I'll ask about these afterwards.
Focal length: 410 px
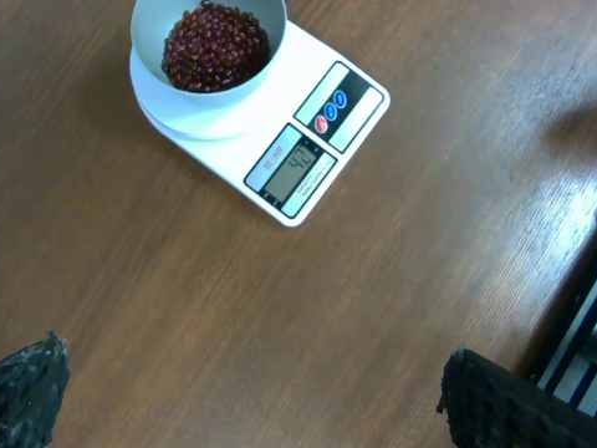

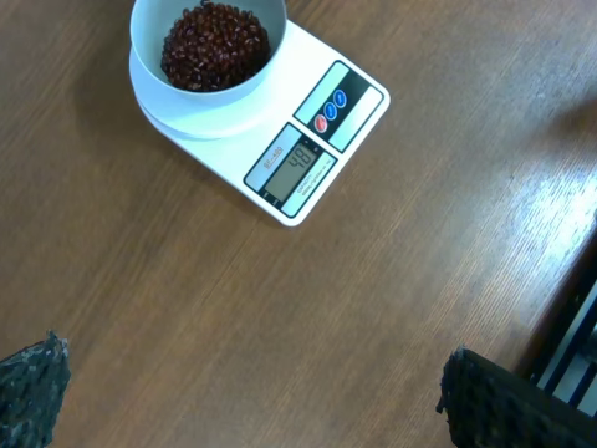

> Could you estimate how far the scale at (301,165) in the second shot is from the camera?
14.0 inches
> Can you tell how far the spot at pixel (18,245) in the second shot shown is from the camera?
13.9 inches
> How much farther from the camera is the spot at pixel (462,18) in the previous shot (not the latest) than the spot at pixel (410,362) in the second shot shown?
2.1 inches
